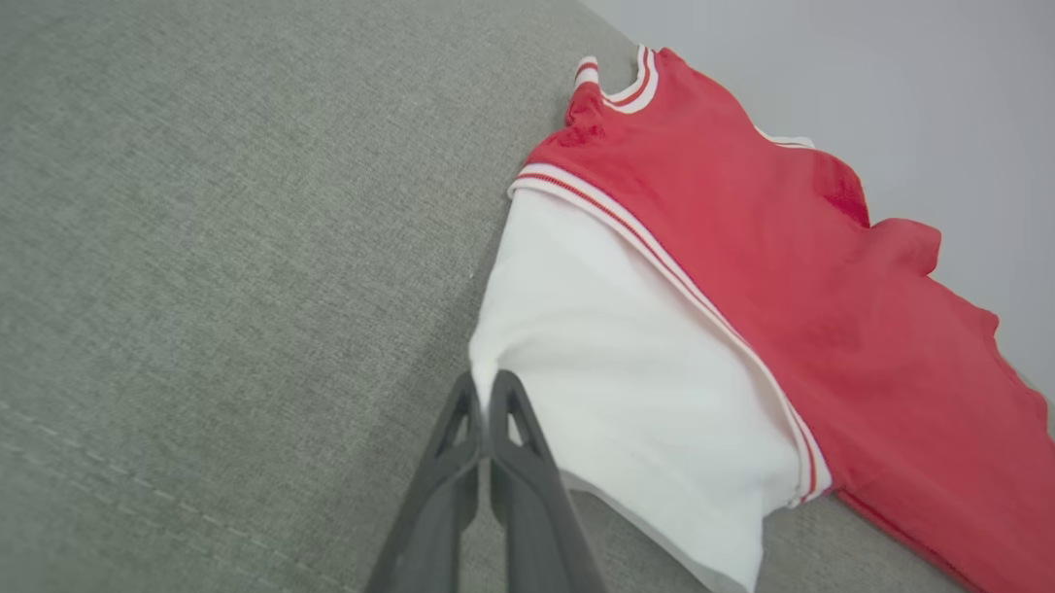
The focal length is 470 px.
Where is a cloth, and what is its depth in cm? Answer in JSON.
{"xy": [668, 429], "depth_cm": 14.4}
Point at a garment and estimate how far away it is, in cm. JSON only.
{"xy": [733, 205], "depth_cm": 21.3}
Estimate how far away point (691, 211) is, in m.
0.198
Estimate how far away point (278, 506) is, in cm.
11.7
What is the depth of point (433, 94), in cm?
18.5
